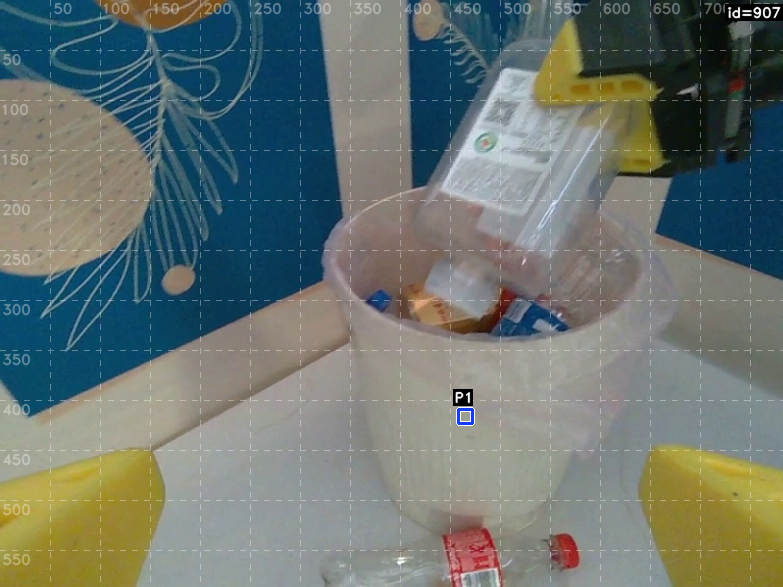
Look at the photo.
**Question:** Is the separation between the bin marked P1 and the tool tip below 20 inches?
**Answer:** yes

